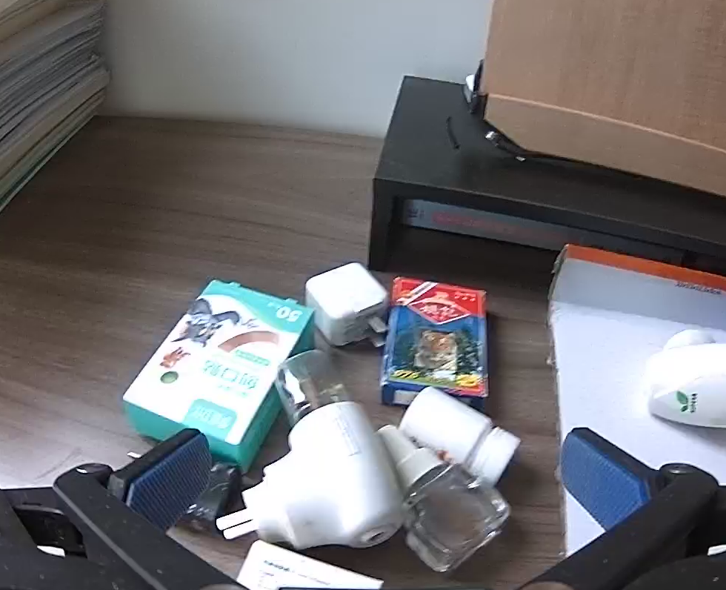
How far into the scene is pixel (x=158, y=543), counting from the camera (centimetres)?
Somewhere near 7.3cm.
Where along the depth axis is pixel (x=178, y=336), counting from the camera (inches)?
It's roughly 11.7in from the lens.
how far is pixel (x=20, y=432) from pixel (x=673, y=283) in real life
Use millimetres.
My estimate is 439mm.
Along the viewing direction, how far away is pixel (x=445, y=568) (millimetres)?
About 231mm.
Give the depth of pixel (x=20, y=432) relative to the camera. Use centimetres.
Approximately 27.3cm.
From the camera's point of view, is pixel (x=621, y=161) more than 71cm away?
no
